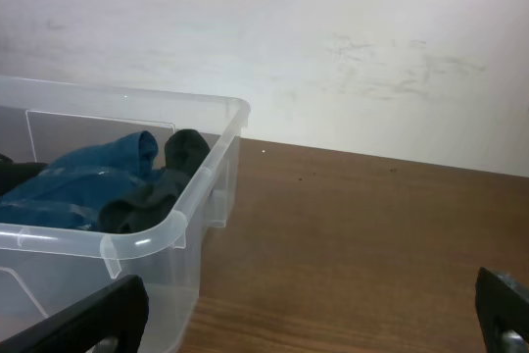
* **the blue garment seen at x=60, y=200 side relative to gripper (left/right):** left
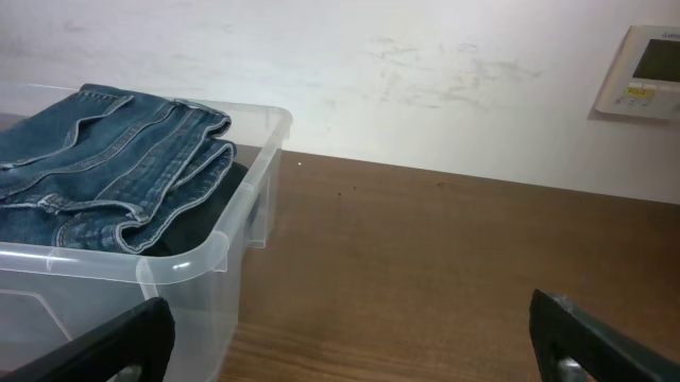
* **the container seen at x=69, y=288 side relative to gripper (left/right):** left
